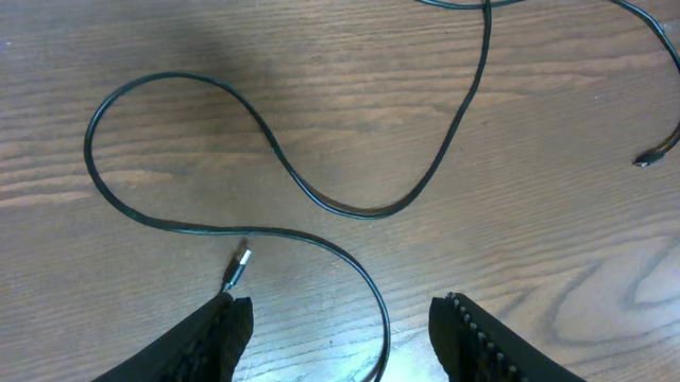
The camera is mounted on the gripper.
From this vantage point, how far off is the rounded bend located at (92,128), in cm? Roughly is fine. around 27 centimeters
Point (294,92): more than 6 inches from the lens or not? yes
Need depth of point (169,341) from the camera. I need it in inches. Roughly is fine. around 3 inches
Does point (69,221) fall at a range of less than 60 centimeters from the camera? yes
